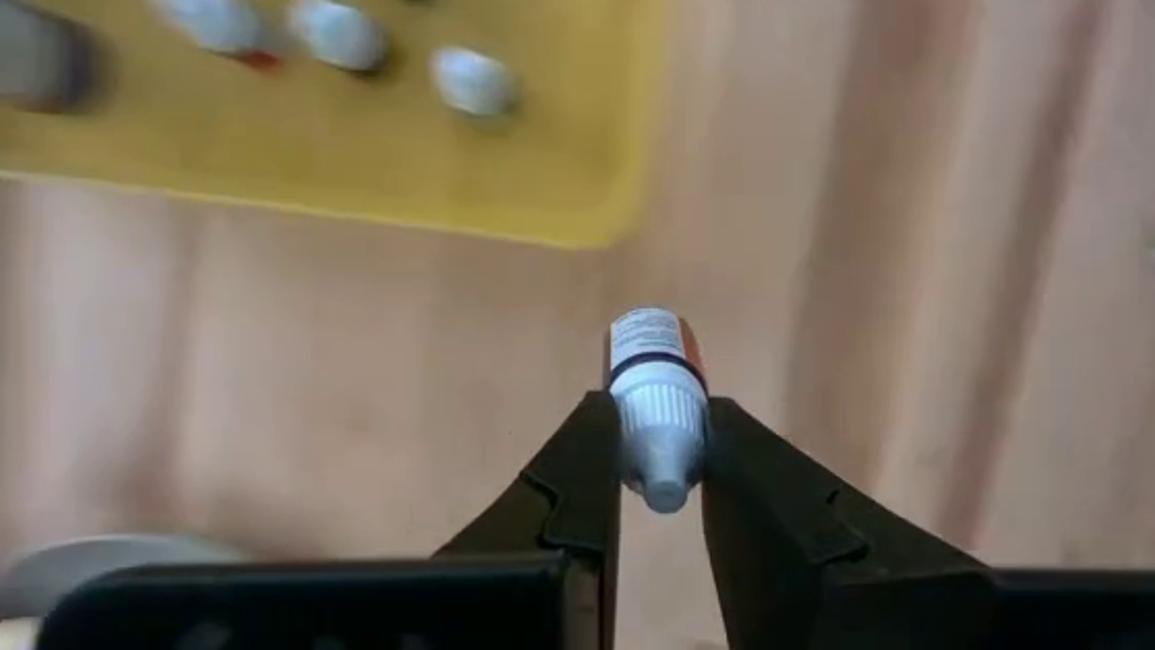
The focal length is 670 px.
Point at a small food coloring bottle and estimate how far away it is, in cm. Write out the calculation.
Pixel: (655, 377)
Edges: (620, 416), (706, 401)
Size in the image = √((706 − 620)² + (416 − 401)²) = 87 px
Real size ≈ 1.4 cm
Distance from the camera = focal length × real size ÷ size in the image = 670 × 1.4 ÷ 87 = 10.8 cm
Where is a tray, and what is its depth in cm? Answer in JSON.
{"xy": [508, 135], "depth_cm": 23.9}
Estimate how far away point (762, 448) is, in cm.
8.5
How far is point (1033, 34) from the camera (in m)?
0.234
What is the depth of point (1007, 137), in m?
0.239
